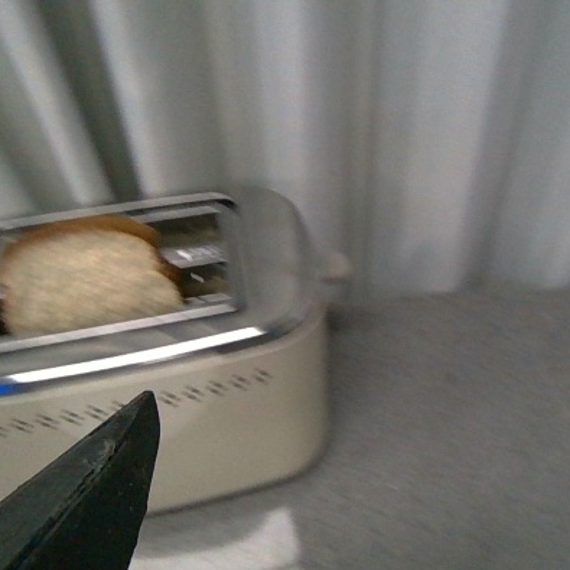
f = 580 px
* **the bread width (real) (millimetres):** 61
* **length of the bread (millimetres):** 91
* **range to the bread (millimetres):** 326
